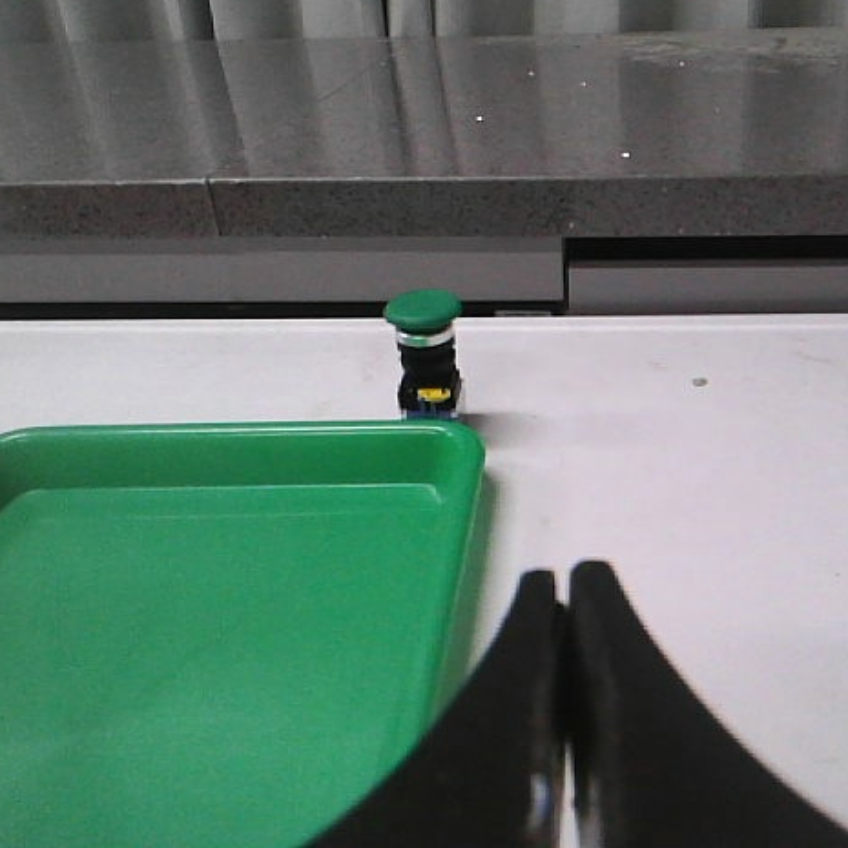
With the gripper as reference, the round green cap at <425, 310> sits to the left.
For the fingertips to be even with the green tray at <219, 602>, the arm must advance 22.0 cm.
Relative to the jaws, the side-to-side position of the green tray at <219, 602> is 14.5 cm left.
To be level with the round green cap at <425, 310>, the gripper must still advance 32.7 cm.
